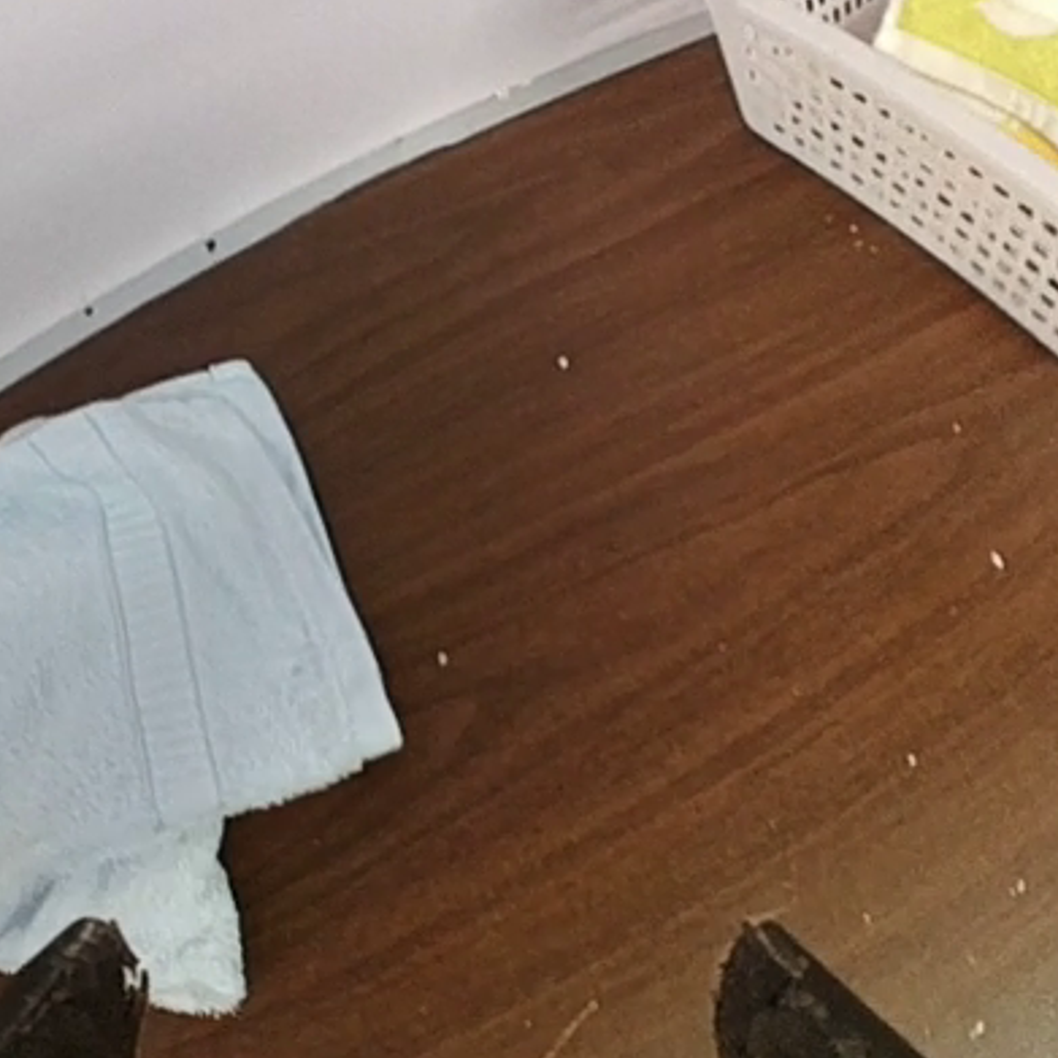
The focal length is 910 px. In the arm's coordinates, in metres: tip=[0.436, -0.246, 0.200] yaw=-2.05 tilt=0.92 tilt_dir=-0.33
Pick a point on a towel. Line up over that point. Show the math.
Towel: at (152, 669)
Spot straight below the gripper: (536, 958)
Gap right in the image ≈ -0.118 m
Gap up in the image ≈ 0.089 m
Image right, in the arm's axes = (cos(yaw), sin(yaw)) = (cos(-2.05), sin(-2.05)) = (-0.461, -0.887)
Image up, in the arm's axes = (-sin(yaw), cos(yaw)) = (0.887, -0.461)
Move = gap right * image right + gap up * image up = -0.118 * (-0.461, -0.887) + 0.089 * (0.887, -0.461) = (0.133, 0.064) m
Target = tip + move = (0.436, -0.246) + (0.133, 0.064) = (0.569, -0.182) m
Length of the move = sqrt(0.133^2 + 0.064^2) = 0.148 m
Lined up already (within 0.02 m)? 0.148 >= 0.02, so no
